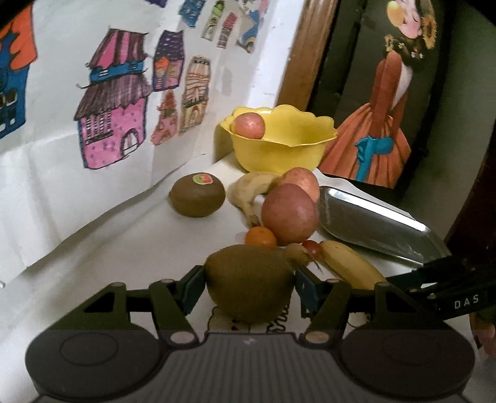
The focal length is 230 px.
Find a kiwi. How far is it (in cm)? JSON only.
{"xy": [250, 282], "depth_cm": 13.3}
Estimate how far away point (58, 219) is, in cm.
11.7
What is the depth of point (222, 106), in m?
0.375
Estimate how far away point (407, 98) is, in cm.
77.9
